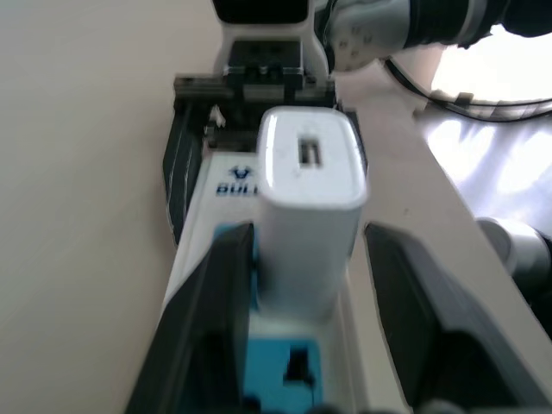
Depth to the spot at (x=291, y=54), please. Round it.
0.17 metres.
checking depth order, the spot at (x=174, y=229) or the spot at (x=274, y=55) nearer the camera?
The spot at (x=174, y=229).
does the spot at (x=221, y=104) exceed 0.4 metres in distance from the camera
No.
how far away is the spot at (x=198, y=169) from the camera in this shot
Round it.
0.16 metres.
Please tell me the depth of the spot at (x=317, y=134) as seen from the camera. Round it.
0.09 metres.
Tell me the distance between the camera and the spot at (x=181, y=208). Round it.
0.14 metres.
